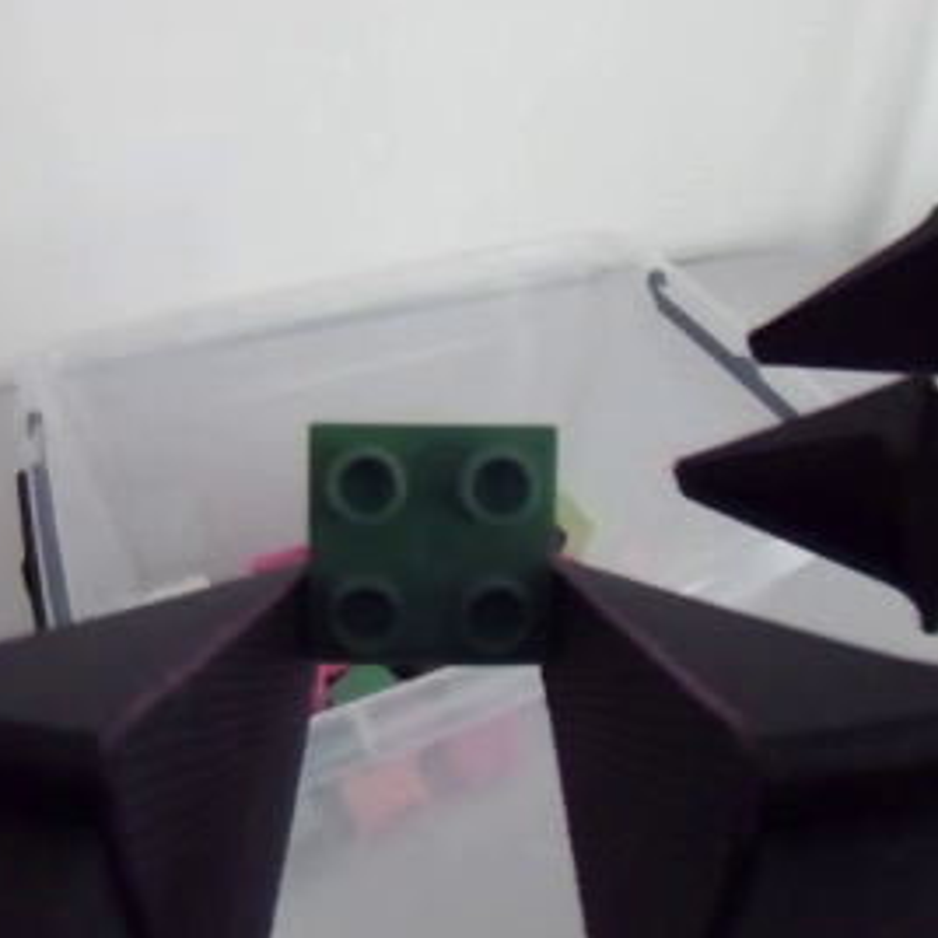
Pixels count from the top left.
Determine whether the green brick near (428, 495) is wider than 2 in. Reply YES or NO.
NO.
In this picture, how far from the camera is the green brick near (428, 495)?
3.9 in.
